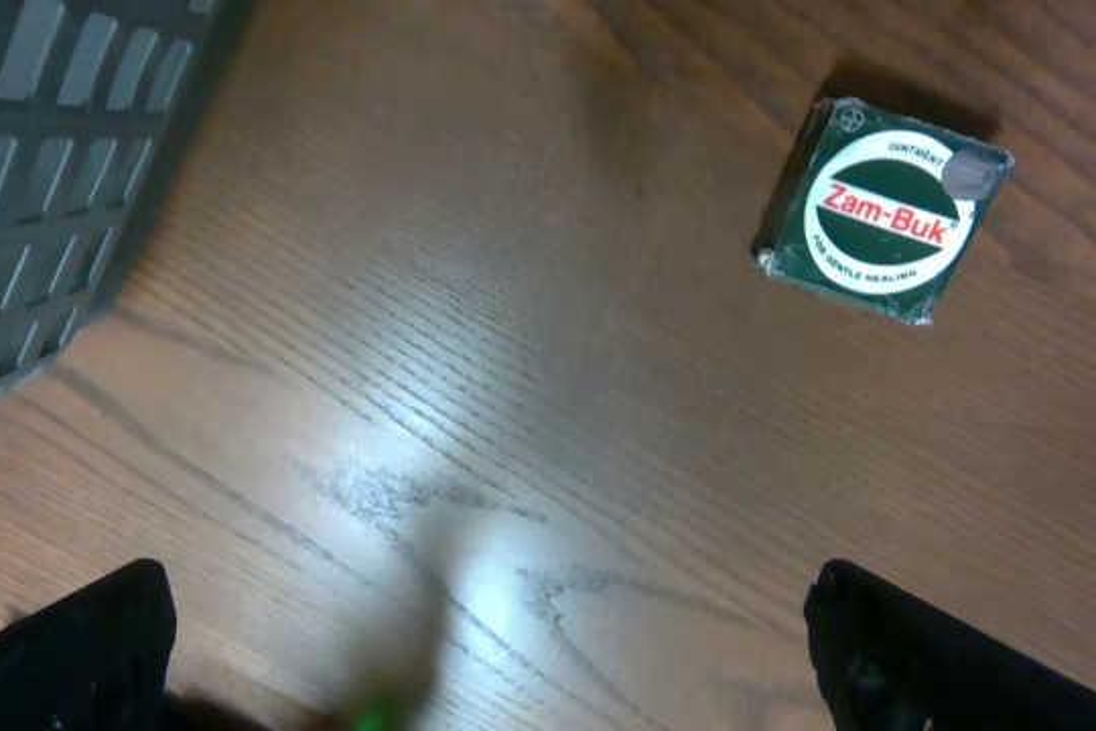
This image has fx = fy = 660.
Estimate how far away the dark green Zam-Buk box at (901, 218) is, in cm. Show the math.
True size ≈ 6.6 cm
Opposite edges: (784, 176), (969, 243)
Apparent size = √((969 − 784)² + (243 − 176)²) = 197 px
Depth = focal length × true size ÷ apparent size = 660 × 6.6 ÷ 197 = 22.1 cm
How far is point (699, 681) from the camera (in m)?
0.315
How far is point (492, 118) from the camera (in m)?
0.262
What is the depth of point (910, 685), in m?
0.070
